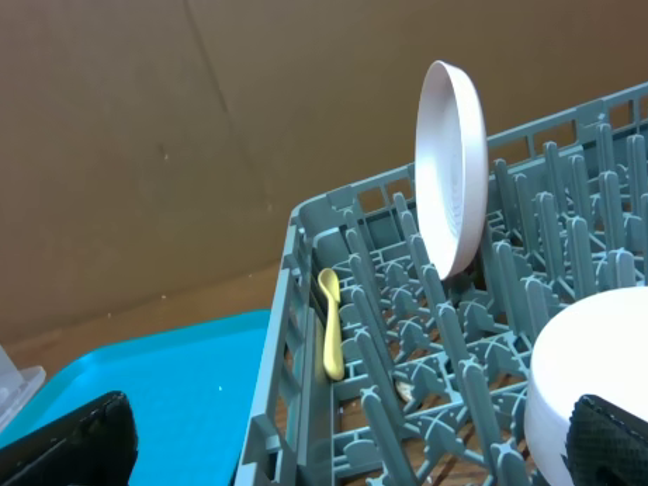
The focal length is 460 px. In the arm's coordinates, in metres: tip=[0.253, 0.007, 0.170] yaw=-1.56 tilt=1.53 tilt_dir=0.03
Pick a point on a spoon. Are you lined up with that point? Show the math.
Spoon: at (331, 330)
Where the gripper would land if lowered straight down: below the picture
Gap right in the picture: about -0.072 m
Gap up in the picture: about 0.256 m
Picture right, in the arm's axes = (cos(yaw), sin(yaw)) = (cos(-1.56), sin(-1.56)) = (0.011, -1.000)
Picture up, in the arm's axes = (-sin(yaw), cos(yaw)) = (1.000, 0.011)
Move = gap right * picture right + gap up * picture up = -0.072 * (0.011, -1.000) + 0.256 * (1.000, 0.011) = (0.255, 0.075) m
New position = tip + move = (0.253, 0.007) + (0.255, 0.075) = (0.508, 0.082) m
Distance to move = sqrt(0.255^2 + 0.075^2) = 0.266 m
Lined up (within 0.02 m)? 0.266 >= 0.02, so no
